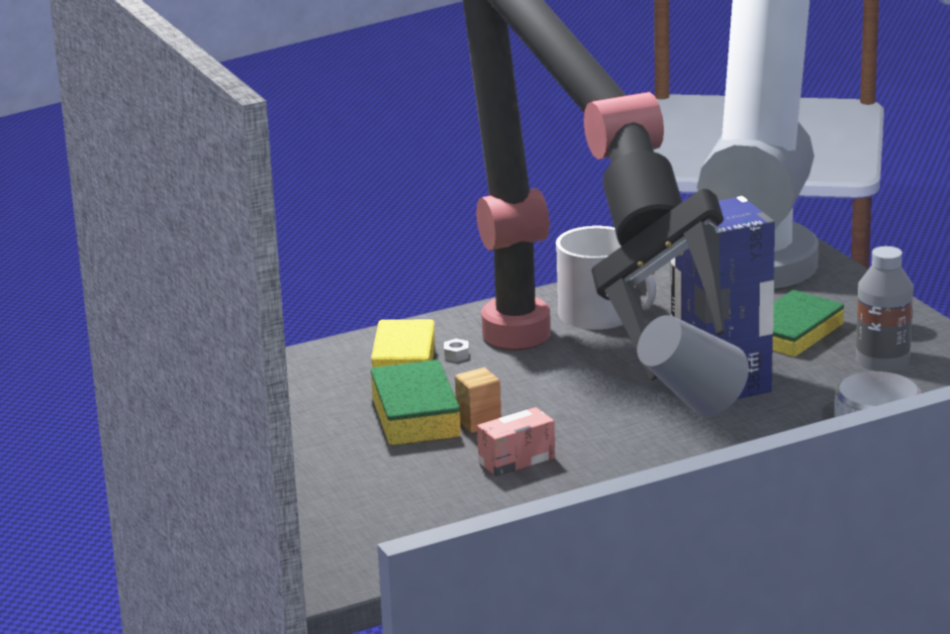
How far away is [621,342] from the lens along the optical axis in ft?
8.512

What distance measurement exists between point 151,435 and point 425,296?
247.3 cm

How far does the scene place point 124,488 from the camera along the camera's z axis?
8.269 ft

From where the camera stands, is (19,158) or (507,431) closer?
(507,431)

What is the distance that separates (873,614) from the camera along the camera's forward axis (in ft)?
6.782

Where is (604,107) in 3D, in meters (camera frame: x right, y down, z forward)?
(0.126, -0.204, 2.347)

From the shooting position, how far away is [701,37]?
244.69 inches

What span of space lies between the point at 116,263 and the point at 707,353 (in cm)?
60.1

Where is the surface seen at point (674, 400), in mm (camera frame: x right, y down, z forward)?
(205, 86, 2466)

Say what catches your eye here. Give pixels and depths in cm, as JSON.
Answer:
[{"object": "sponge", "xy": [803, 321], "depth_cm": 256.8}]

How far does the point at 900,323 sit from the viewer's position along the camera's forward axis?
2487mm

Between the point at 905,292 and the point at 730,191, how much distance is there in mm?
272

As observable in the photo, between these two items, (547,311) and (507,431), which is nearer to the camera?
(507,431)

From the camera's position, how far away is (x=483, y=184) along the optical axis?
17.567ft

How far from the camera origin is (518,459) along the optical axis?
234.0 centimetres

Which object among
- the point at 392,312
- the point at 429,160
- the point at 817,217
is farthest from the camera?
the point at 429,160

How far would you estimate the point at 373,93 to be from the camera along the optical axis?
5918 millimetres

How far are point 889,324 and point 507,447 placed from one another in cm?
44.3
